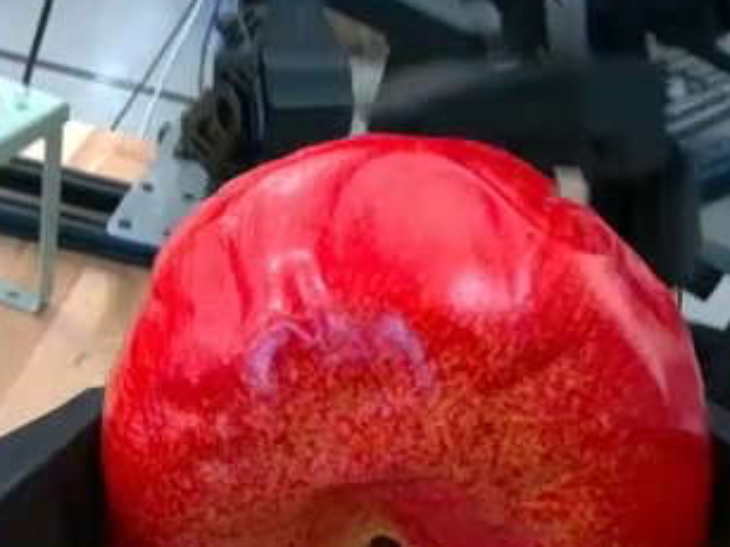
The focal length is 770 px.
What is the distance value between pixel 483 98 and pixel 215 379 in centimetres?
10.5

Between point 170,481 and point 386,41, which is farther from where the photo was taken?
point 386,41

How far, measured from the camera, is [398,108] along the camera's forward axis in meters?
0.15

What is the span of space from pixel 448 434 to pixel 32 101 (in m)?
0.36

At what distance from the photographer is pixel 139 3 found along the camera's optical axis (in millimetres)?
3280

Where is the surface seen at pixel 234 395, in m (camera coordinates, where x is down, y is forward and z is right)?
(0.012, 0.076, -0.013)

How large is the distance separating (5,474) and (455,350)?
0.05 m

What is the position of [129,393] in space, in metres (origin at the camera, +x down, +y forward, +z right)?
(0.013, 0.084, -0.026)

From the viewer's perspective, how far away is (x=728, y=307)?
650mm

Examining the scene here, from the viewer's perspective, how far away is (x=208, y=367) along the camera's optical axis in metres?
0.08

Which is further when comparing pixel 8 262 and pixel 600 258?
pixel 8 262

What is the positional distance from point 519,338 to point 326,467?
0.02 meters

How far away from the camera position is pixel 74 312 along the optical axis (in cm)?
45.4

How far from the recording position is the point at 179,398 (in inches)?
3.09

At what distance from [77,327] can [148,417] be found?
0.39m

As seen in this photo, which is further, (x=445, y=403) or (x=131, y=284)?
(x=131, y=284)

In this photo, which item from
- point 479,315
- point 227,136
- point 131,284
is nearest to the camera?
point 479,315

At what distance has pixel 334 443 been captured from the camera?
0.248 feet

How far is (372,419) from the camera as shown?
7.5 cm

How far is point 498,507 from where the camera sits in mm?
77

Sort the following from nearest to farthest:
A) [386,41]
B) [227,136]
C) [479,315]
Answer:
[479,315]
[227,136]
[386,41]

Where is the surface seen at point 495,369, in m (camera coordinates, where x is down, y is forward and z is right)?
(0.009, 0.074, 0.012)
